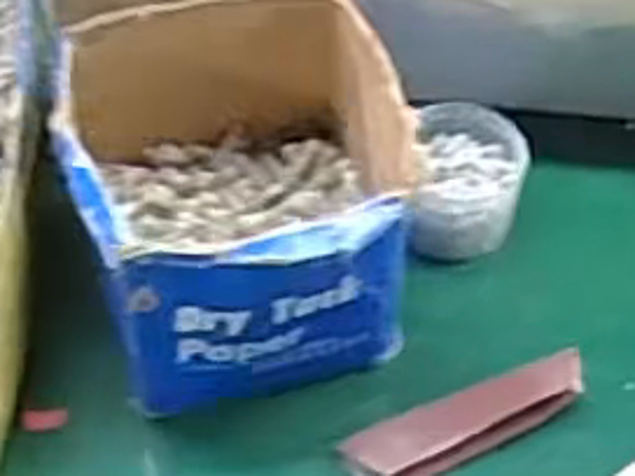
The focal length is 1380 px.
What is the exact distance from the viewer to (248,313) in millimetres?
576

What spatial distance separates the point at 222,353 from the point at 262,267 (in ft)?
0.186

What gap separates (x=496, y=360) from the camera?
2.174ft

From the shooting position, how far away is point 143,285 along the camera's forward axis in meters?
0.554

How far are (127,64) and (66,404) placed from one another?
15.6 centimetres

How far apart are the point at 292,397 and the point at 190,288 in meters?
0.102

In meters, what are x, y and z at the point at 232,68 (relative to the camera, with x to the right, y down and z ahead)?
(-0.039, -0.078, 0.649)

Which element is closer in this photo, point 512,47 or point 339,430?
point 339,430

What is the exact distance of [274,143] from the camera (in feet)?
2.264

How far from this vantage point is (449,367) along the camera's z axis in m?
0.656

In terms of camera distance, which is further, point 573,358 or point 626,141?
point 626,141

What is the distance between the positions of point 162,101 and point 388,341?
155 millimetres

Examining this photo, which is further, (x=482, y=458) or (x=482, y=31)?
(x=482, y=31)

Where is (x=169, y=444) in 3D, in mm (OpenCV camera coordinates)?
(-66, 93, 619)

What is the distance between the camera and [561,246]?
698mm

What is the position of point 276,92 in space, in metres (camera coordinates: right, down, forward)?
(-0.019, -0.069, 0.666)

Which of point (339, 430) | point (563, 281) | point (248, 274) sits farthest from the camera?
point (563, 281)

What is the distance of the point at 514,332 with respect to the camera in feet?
2.220

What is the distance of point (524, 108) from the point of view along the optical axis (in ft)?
2.459

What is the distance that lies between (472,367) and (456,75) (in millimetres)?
165

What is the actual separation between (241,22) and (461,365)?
0.624 feet

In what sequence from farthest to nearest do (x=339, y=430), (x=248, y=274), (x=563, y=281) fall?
(x=563, y=281), (x=339, y=430), (x=248, y=274)

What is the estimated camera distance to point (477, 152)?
69.8cm
